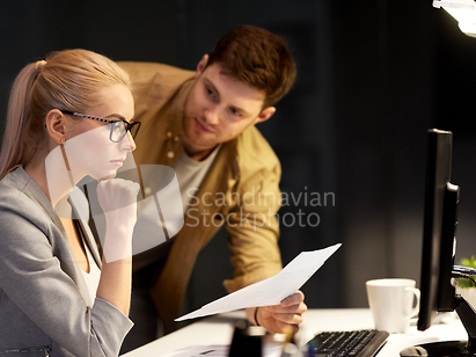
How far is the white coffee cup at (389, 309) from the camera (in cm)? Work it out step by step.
Edge pixels: (368, 302), (419, 302)
True span ~ 8.4 cm
Span in the image = 419 - 368 = 51 px
Focal length ~ 2310 px
Depth = focal length * true span / span in the image = 2310 * 8.4 / 51 = 380.5 cm
